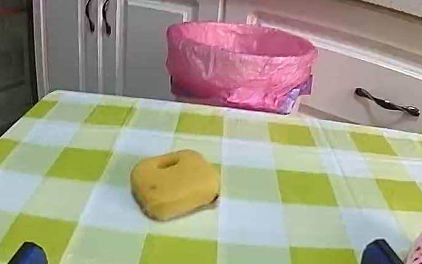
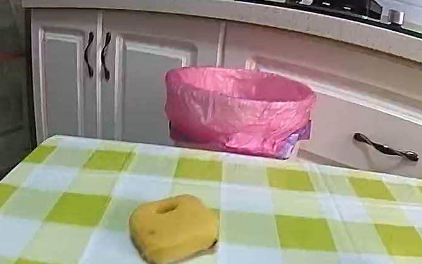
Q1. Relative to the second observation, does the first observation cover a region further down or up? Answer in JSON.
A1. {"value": "down"}

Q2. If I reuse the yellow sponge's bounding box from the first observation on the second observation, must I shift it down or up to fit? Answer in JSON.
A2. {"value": "down"}

